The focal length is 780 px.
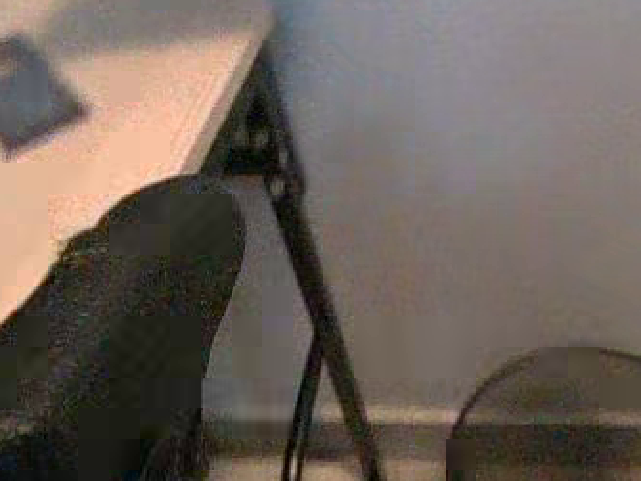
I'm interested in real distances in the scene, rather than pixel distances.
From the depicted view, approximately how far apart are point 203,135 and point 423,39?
26.7 cm

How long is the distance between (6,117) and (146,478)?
14.76 inches

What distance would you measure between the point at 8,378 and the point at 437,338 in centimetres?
80.5

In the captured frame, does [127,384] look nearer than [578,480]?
Yes

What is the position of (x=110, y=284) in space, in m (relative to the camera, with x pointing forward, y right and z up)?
(0.074, -0.019, -0.004)

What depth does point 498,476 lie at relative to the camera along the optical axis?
87.2 centimetres

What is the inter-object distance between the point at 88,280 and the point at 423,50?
1.826 ft

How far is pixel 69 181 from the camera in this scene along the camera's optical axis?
14.29 inches

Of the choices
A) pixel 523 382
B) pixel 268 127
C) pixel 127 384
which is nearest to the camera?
pixel 127 384

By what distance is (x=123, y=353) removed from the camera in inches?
2.78

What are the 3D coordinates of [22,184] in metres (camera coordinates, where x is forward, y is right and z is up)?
(0.366, -0.131, 0.025)

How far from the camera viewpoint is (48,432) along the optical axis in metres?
0.06

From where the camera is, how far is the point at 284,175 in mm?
606

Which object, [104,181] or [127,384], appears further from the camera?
[104,181]

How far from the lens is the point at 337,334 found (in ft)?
2.43

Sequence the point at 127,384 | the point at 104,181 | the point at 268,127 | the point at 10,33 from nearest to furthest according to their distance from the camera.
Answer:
1. the point at 127,384
2. the point at 104,181
3. the point at 10,33
4. the point at 268,127

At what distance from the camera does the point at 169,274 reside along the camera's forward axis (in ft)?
0.26

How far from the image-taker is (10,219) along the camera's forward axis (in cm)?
35.0

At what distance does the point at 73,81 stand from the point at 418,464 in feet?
2.19

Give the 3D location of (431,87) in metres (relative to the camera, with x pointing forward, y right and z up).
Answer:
(0.622, 0.089, 0.123)

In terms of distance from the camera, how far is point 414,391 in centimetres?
92.5

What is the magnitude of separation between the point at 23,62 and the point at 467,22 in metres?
0.31
